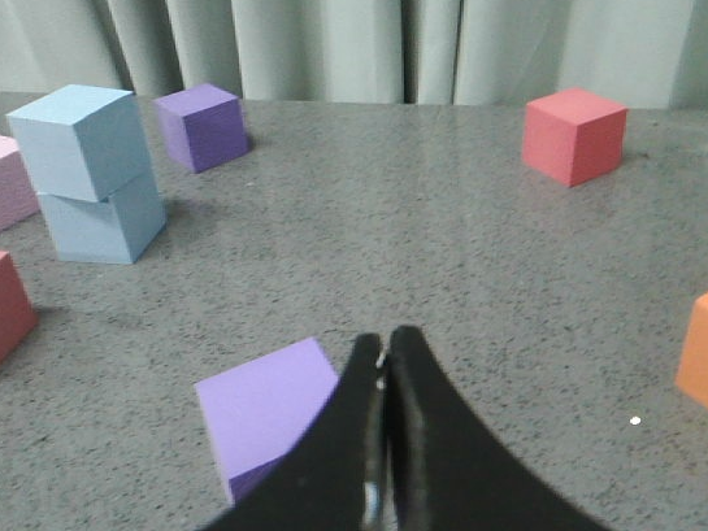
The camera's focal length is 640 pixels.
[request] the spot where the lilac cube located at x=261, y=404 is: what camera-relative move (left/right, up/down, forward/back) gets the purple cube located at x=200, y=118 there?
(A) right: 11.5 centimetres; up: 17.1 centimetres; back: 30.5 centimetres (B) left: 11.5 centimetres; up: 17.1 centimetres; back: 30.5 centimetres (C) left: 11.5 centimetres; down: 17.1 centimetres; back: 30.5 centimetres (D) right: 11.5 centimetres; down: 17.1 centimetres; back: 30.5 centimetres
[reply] D
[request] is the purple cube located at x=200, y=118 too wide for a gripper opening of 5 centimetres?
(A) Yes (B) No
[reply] A
